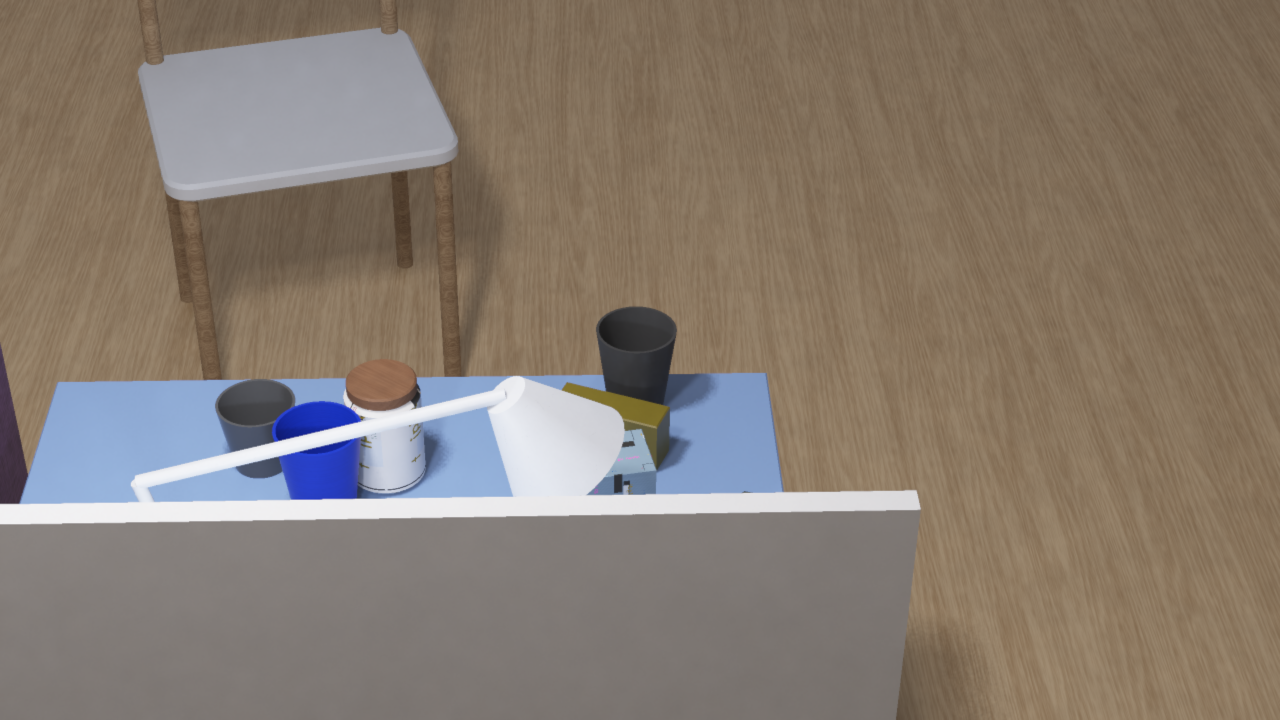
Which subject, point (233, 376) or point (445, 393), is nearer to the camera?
point (445, 393)

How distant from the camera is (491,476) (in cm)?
219.1

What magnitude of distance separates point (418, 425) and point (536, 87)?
85.45 inches

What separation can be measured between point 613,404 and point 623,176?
1794 mm

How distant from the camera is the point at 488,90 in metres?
4.21

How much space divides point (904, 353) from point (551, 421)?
182.5 cm

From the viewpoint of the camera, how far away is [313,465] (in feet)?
6.73

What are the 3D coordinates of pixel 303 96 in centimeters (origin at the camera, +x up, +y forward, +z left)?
(40.9, 324.1, 52.3)

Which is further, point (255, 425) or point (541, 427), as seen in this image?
point (255, 425)

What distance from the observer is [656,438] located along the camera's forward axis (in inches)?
85.46

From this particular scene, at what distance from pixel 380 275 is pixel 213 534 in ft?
7.54

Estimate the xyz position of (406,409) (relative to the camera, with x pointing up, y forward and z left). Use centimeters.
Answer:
(-5.0, 210.9, 23.6)

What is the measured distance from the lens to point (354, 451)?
2073 millimetres

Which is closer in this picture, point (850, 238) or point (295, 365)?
point (295, 365)

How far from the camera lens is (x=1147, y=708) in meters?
2.84

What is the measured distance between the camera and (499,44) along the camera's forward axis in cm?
436.5

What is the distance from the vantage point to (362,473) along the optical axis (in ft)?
7.05
